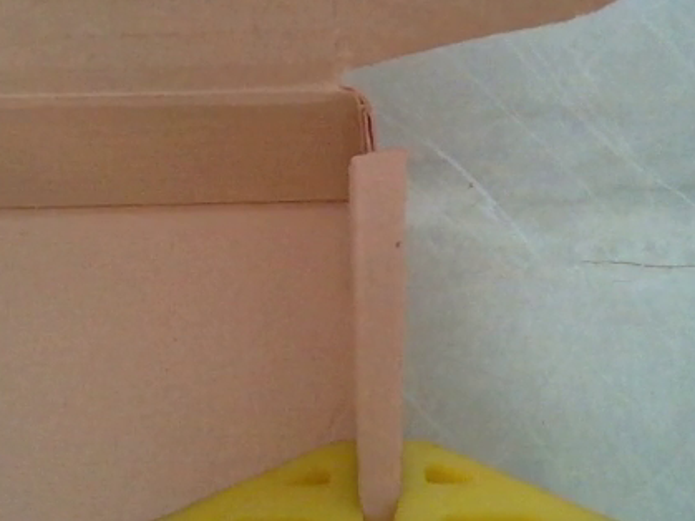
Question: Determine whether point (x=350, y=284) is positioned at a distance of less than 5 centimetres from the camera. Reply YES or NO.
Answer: NO

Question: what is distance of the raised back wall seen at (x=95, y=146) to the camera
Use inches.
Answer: 3.7 inches

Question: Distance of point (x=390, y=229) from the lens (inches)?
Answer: 2.9 inches

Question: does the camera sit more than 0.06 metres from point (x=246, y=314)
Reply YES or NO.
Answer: YES

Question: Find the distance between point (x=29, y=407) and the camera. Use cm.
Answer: 11.5 centimetres

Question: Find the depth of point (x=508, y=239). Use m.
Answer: 0.115 metres

